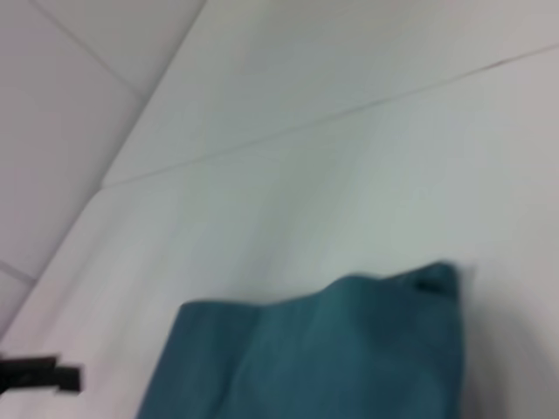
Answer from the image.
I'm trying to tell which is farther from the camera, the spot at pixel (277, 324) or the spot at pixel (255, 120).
spot at pixel (255, 120)
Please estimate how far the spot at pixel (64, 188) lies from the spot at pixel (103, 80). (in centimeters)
20.9
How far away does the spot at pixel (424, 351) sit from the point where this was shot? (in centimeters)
29.0
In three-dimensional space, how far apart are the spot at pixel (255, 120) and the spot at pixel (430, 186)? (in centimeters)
30.7
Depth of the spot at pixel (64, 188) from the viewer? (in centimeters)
90.1
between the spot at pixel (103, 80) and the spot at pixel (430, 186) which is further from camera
spot at pixel (103, 80)
